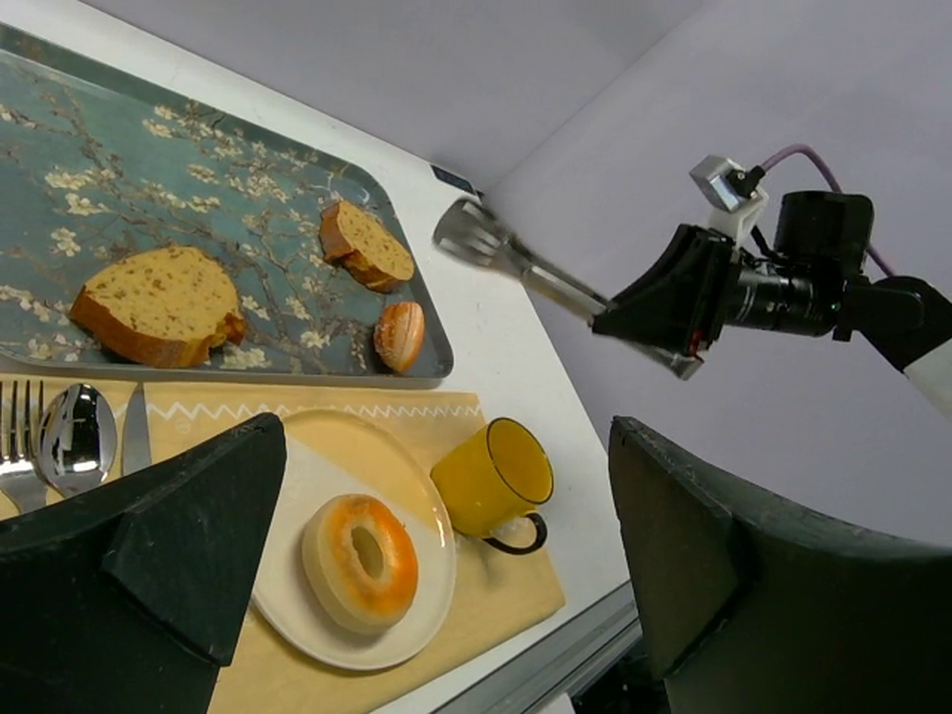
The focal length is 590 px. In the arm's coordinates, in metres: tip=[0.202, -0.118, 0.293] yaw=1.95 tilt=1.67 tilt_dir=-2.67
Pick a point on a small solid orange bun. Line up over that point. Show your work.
Small solid orange bun: pixel (359, 554)
Where the gripper would land: (60, 687)
Gap right in the image ≈ 0.136 m
Gap up in the image ≈ 0.113 m
Image right, in the arm's axes = (cos(yaw), sin(yaw)) = (cos(1.95), sin(1.95)) = (-0.370, 0.929)
Image up, in the arm's axes = (-sin(yaw), cos(yaw)) = (-0.929, -0.370)
Move = gap right × image right + gap up × image up = 0.136 × (-0.370, 0.929) + 0.113 × (-0.929, -0.370) = (-0.155, 0.085) m
Goal = tip + move = (0.202, -0.118) + (-0.155, 0.085) = (0.047, -0.033) m
Distance to move = √((-0.155)² + 0.085²) = 0.177 m
Lined up already (within 0.02 m)? 0.177 ≥ 0.02, so no
